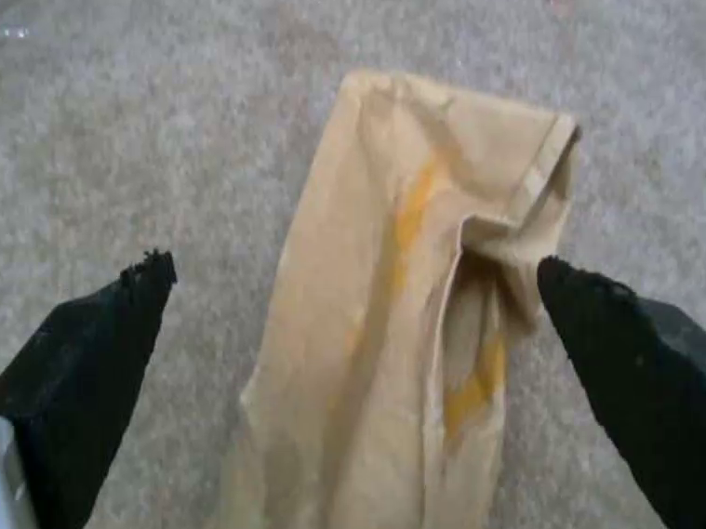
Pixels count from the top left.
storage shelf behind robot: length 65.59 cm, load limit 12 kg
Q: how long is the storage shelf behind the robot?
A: The storage shelf is 65.59 cm long.
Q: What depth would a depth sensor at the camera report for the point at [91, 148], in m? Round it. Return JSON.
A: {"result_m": 0.22}
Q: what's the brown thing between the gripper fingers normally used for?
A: It looks like a bag, normally used for carrying food or small items.
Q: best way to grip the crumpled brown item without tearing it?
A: Pinch a folded edge gently, lift slowly
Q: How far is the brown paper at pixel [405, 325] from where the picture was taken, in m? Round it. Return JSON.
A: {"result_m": 0.12}
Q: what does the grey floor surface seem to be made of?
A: It looks like short-pile carpet made of textile fibres.
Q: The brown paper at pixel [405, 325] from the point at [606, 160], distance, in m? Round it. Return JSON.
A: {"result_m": 0.18}
